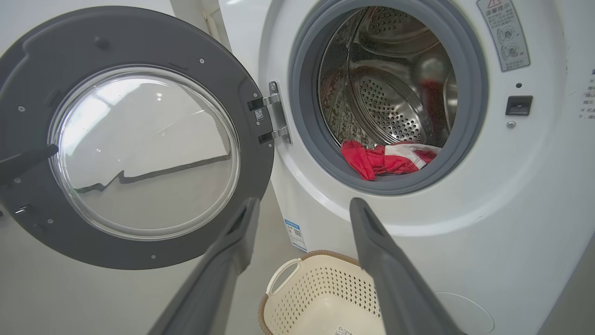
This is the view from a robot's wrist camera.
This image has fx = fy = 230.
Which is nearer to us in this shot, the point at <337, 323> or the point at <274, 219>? The point at <337, 323>
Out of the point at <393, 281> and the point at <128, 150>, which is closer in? The point at <393, 281>
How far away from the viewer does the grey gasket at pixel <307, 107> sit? About 19.1 inches
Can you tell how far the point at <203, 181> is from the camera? About 17.2 inches
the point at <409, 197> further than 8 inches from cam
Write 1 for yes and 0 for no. 1
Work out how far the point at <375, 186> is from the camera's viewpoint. About 16.7 inches
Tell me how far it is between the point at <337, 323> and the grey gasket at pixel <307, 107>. About 19.1 inches
